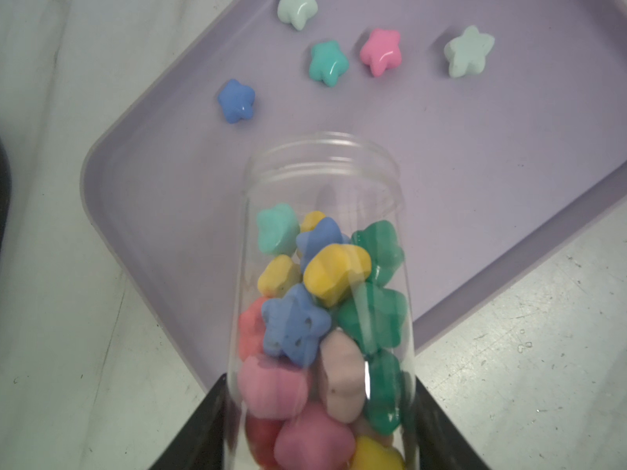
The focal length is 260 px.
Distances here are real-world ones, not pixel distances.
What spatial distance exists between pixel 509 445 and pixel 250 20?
0.926 ft

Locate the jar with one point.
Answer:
(321, 170)

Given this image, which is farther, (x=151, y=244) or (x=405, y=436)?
(x=151, y=244)

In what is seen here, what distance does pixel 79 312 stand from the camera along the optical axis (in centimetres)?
18.3

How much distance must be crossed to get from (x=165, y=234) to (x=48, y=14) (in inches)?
6.35

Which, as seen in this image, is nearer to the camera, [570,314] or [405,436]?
[405,436]

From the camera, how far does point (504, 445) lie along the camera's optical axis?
6.09 inches

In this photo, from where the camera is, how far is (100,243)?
179 mm

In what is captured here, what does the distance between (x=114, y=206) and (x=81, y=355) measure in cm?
10.2

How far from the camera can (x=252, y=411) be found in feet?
0.22

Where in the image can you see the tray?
[495, 204]

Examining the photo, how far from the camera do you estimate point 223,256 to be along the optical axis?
16.6cm

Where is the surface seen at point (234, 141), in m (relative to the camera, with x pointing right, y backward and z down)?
(-0.048, -0.163, -0.054)

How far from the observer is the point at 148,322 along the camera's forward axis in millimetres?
177

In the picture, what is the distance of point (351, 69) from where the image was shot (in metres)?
0.15

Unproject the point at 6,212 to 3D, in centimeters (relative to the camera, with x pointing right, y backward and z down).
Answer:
(-21.6, -18.7, -1.5)

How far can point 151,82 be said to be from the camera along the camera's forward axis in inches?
6.73

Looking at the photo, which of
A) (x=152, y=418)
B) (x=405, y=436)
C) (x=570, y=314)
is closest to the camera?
(x=405, y=436)

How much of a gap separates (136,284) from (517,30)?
260 millimetres
